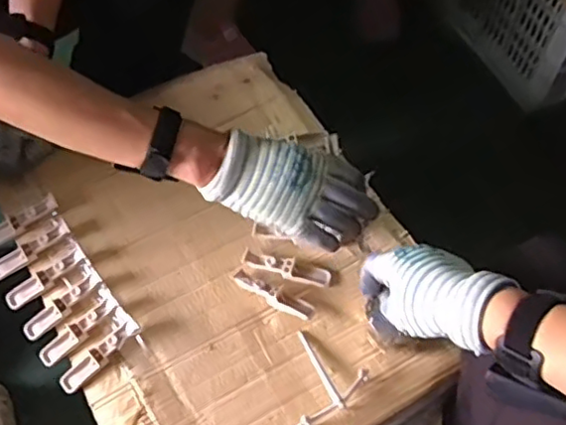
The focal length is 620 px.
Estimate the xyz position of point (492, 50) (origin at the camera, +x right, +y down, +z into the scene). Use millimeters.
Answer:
(406, -312, 1241)

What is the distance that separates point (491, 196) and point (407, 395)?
657mm

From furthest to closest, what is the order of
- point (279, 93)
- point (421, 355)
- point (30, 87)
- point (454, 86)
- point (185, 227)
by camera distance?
1. point (454, 86)
2. point (279, 93)
3. point (185, 227)
4. point (421, 355)
5. point (30, 87)

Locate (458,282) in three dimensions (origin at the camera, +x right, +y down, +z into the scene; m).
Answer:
(0.139, 0.056, 0.492)

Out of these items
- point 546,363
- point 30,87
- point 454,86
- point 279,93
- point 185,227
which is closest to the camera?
point 546,363

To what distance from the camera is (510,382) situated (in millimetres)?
486

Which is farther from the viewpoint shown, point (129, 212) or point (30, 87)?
point (129, 212)

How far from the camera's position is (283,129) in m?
0.80

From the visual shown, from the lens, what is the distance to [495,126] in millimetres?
1163

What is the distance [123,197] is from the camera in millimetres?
748

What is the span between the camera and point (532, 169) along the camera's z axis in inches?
45.04

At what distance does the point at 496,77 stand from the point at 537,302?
891mm

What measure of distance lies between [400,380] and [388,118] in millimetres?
698

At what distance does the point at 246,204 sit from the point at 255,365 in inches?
6.68

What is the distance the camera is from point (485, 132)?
1170mm

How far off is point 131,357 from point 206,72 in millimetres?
404

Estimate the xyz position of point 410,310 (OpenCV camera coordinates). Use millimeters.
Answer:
(107, 82, 518)

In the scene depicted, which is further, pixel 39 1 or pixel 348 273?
pixel 39 1

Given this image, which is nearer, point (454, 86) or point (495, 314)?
point (495, 314)

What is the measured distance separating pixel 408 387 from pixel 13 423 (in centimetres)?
59.6

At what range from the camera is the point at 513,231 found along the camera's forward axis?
1172 mm

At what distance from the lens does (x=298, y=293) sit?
69.0 cm

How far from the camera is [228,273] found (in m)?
0.70
